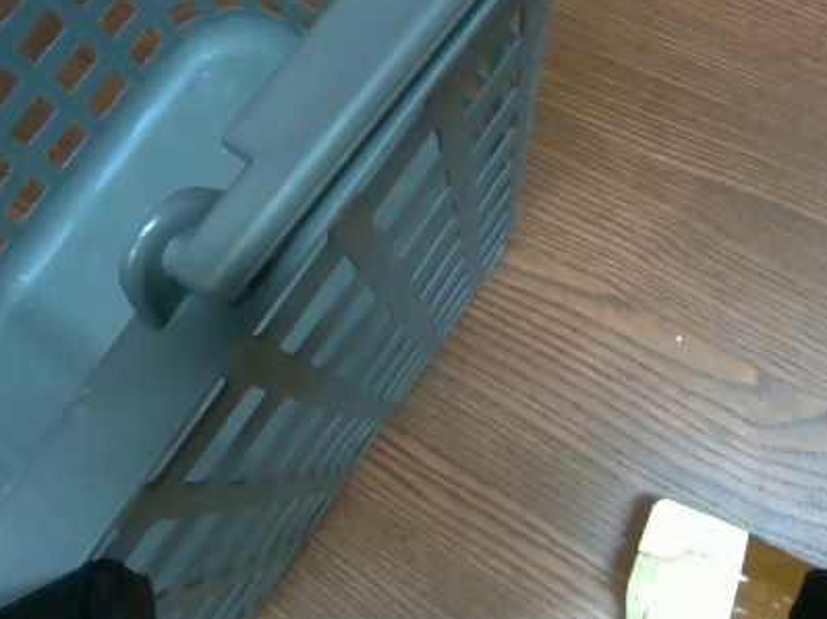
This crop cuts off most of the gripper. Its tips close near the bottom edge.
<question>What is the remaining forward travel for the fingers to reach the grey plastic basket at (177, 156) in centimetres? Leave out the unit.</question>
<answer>33.0</answer>
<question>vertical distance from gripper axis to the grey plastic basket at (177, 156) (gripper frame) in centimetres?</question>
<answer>up by 0.8</answer>
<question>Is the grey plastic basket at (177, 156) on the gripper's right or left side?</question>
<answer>left</answer>
